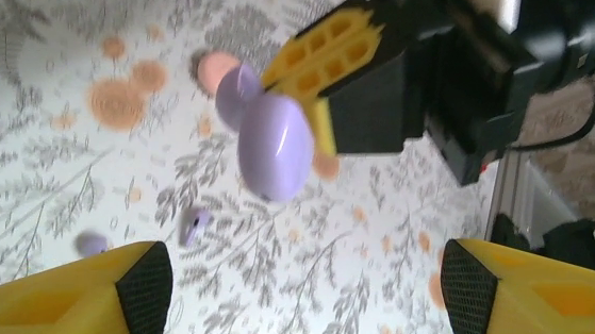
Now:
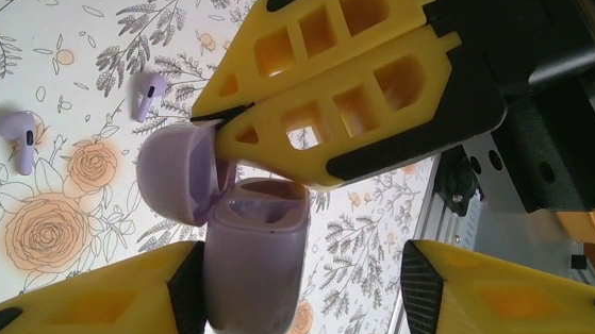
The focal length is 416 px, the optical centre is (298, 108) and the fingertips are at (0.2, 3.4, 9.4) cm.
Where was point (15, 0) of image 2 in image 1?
[106, 155]
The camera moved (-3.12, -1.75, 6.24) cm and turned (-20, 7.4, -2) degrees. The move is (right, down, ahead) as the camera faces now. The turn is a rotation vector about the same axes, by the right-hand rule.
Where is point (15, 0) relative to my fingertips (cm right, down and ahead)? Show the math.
In image 1: (106, 155)
Lens distortion: small, but the shift is too small to rely on once the turn is undone
Estimated depth ≈ 22.7 cm
Right of the camera ≈ -15.7 cm
Down from the camera ≈ -6.0 cm
Offset = (right, down, depth) − fingertips = (-15.7, -6.0, 22.7) − (0.2, 3.4, 9.4) = (-15.9, -9.4, 13.3) cm
Between the fingers? no
